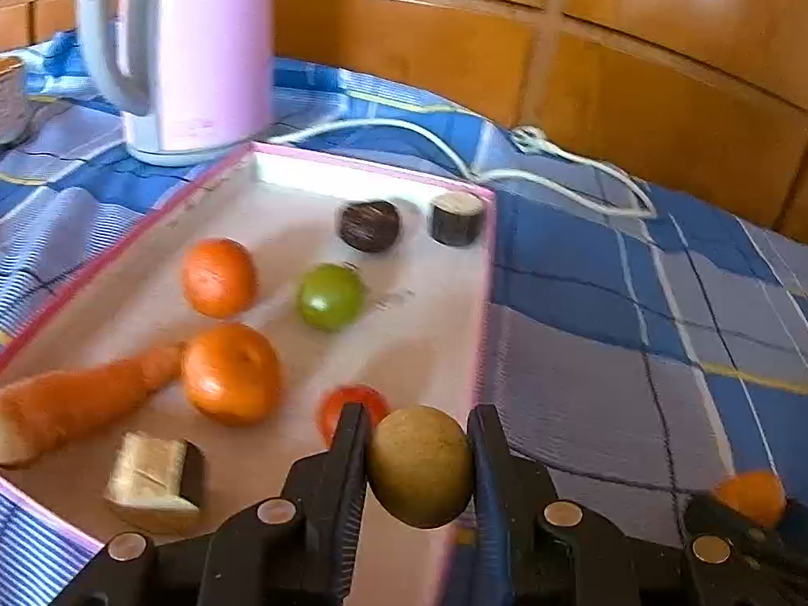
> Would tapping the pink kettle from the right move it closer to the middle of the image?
No
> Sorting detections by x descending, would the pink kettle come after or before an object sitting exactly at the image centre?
After
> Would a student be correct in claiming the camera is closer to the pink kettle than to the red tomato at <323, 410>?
No
